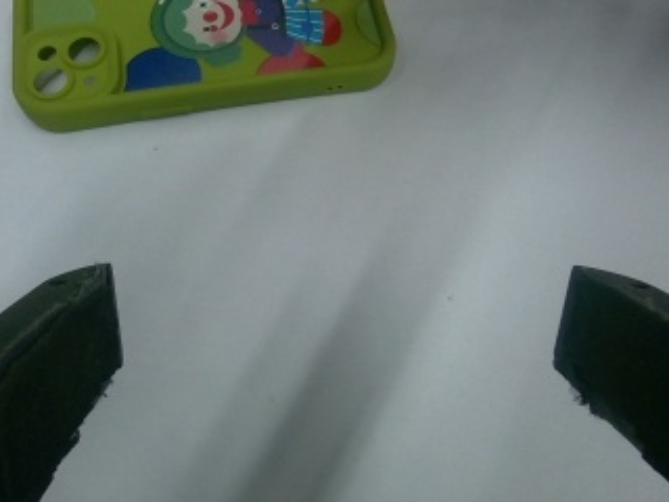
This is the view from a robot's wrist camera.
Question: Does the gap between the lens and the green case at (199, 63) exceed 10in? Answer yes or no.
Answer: no

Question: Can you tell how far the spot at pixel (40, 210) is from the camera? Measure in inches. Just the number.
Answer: 6.3

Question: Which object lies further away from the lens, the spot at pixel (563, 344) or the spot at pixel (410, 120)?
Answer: spot at pixel (410, 120)

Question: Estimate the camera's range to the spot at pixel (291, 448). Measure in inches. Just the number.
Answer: 5.8

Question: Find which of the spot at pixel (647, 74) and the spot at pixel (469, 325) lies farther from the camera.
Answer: spot at pixel (647, 74)

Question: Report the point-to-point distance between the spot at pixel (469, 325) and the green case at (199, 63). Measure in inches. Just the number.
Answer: 5.6

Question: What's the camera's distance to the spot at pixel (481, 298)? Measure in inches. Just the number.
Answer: 6.8

